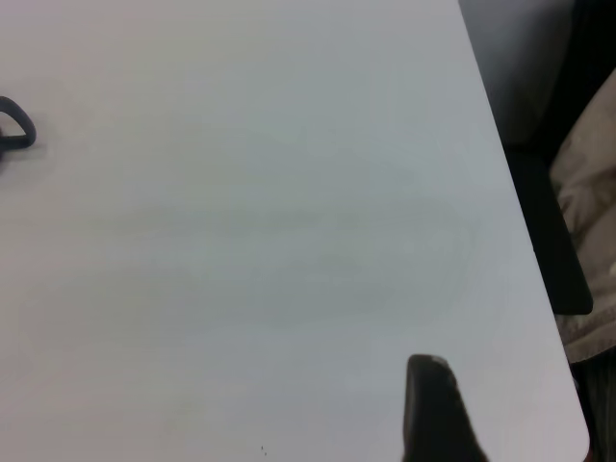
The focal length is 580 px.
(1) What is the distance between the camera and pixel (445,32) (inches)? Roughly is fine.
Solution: Pixel (445,32) sits about 27 inches away.
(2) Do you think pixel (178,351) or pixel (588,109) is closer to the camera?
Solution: I'd say pixel (178,351).
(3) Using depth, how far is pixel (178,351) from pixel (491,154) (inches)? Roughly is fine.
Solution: approx 14 inches
